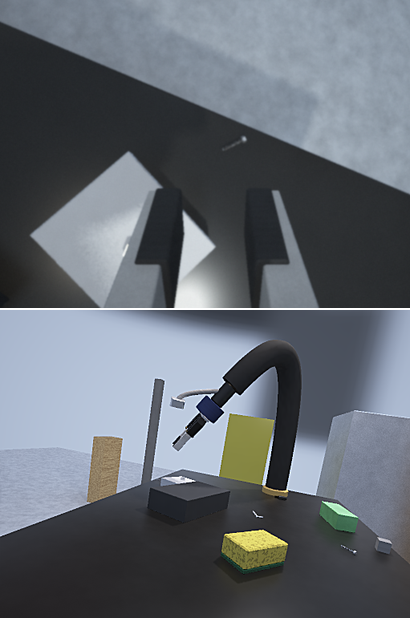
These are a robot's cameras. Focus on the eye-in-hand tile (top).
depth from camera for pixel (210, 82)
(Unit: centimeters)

103.1 cm.

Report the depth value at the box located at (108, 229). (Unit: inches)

7.8 in.

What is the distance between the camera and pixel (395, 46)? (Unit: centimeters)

114.1 cm.

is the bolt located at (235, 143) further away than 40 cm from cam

Nope.

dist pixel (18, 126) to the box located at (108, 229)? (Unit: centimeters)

9.7 cm.

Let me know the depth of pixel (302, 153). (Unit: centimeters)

24.9 cm.

